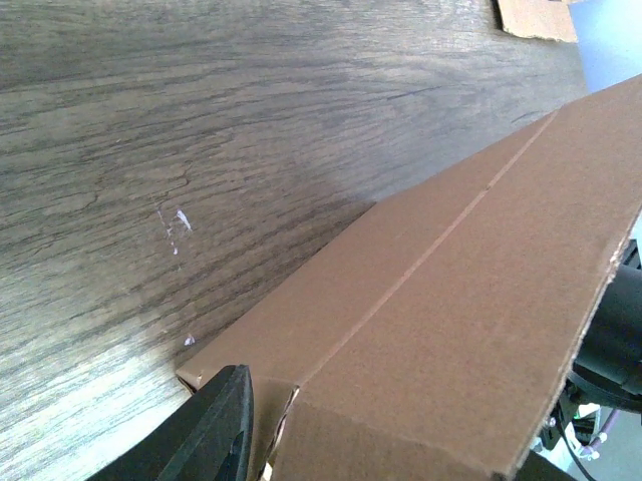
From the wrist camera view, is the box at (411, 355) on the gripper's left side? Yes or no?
no
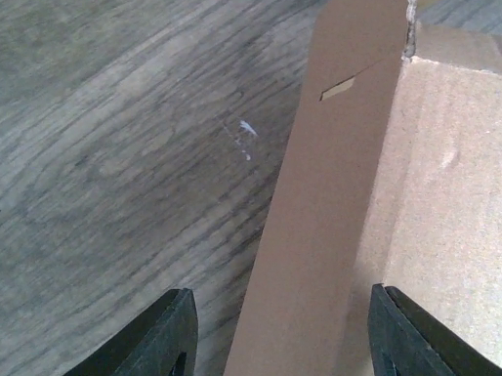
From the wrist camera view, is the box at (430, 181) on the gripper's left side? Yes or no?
no
